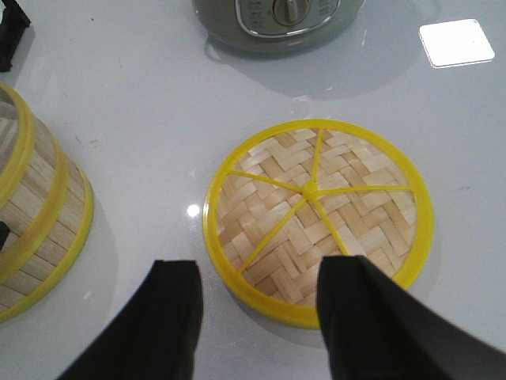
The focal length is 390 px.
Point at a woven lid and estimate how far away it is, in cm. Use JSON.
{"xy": [310, 190], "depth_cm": 36.9}
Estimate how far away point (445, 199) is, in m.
0.39
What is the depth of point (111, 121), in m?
0.52
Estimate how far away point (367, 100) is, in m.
0.47
